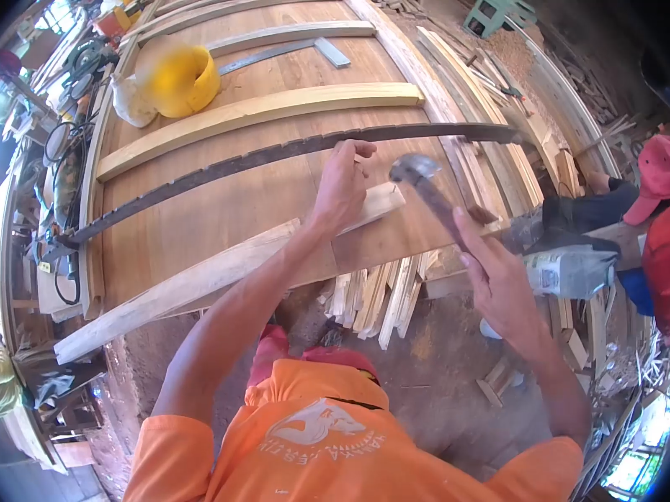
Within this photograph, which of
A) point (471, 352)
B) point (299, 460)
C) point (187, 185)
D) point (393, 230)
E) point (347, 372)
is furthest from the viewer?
point (471, 352)

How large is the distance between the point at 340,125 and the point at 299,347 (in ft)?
4.27

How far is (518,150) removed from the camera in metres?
1.24

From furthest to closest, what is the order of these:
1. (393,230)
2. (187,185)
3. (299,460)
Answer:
1. (393,230)
2. (187,185)
3. (299,460)

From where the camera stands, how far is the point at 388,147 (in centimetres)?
46.3

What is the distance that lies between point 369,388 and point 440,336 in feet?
4.03

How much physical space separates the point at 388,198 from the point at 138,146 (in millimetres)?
494

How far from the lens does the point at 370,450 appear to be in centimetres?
23.8

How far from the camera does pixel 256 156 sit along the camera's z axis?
349mm

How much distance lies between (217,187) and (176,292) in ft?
0.65

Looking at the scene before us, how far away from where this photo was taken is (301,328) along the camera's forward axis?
1.44 meters

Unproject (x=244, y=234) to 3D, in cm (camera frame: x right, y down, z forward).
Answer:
(-14.9, -2.9, 40.8)

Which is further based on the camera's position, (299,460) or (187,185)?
(187,185)

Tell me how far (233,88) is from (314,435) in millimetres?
663

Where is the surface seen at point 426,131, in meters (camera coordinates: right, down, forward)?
(0.160, -0.210, 0.396)

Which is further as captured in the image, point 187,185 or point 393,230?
point 393,230

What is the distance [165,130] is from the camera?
1.272 feet

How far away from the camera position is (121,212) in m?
0.31

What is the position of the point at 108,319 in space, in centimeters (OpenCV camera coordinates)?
(-39.9, 11.4, 31.0)

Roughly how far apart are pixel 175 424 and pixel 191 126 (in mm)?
482

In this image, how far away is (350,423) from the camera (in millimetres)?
328

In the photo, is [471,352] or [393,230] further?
[471,352]

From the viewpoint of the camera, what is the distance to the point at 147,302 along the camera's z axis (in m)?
0.33
